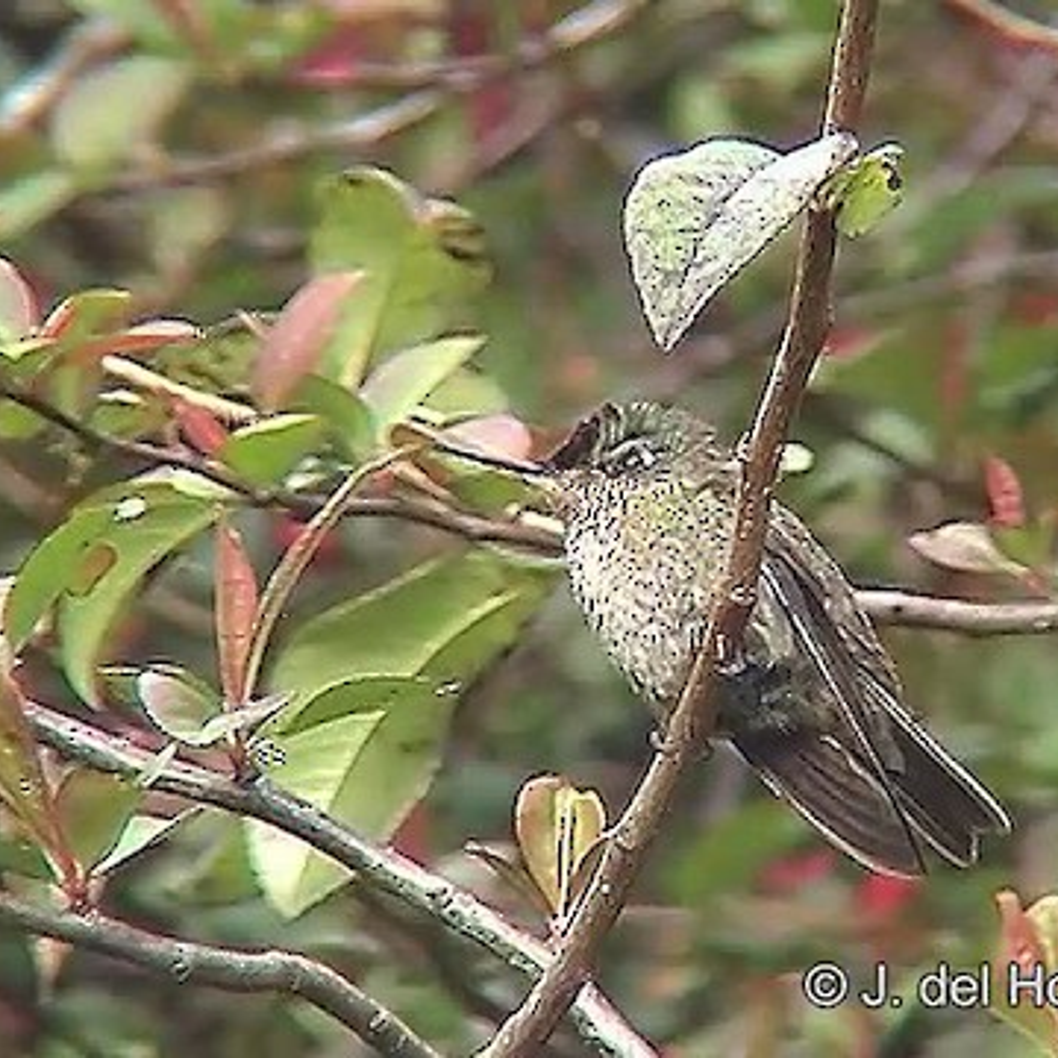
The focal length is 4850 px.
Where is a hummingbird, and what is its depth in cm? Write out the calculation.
Position in the image: (786, 650)
Opposite edges: (574, 427), (956, 862)
Size in pixels = sqrt((956 - 574)^2 + (862 - 427)^2) = 579 px
Actual size: about 7.2 cm
Distance from the camera = focal length * actual size / size in pixels = 4850 * 7.2 / 579 = 60.3 cm
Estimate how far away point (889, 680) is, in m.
0.61
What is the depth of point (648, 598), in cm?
60.0
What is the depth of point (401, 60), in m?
0.71
